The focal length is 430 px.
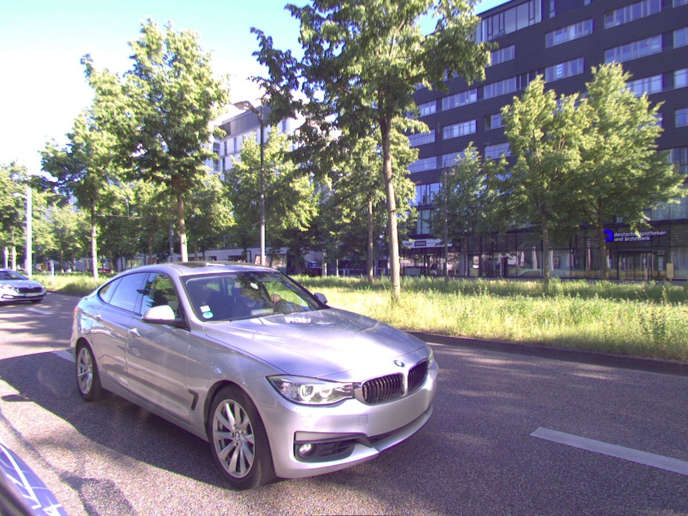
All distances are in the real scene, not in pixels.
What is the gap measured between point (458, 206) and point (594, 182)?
48.9 ft

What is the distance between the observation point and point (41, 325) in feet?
37.0

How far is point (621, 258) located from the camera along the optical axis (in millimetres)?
40436

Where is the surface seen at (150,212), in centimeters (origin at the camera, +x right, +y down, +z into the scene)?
(-1898, -439, 4279)

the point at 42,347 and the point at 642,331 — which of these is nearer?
the point at 642,331

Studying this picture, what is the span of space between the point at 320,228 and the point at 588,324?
38.7m

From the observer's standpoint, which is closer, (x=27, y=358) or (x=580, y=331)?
(x=580, y=331)

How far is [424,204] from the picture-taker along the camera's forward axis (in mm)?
54874

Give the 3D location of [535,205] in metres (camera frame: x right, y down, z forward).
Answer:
(8.33, -2.22, 18.35)

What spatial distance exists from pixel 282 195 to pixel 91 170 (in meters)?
12.3

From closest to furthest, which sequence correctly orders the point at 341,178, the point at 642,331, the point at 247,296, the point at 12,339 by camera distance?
the point at 247,296 → the point at 642,331 → the point at 12,339 → the point at 341,178

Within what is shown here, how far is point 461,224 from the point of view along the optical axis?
32.0m

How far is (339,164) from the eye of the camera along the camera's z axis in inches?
435

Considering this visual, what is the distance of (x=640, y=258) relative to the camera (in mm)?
39467

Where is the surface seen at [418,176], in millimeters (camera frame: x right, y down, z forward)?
(9097, -9650, 51848)

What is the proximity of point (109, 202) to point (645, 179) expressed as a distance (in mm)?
29258

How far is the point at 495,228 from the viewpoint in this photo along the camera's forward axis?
1941 cm

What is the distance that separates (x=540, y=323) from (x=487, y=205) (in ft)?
91.2

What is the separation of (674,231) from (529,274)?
1384cm

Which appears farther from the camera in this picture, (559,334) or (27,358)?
(27,358)

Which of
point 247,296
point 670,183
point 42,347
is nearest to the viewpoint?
point 247,296

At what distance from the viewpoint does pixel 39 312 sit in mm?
14723

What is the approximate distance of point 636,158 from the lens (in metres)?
23.3
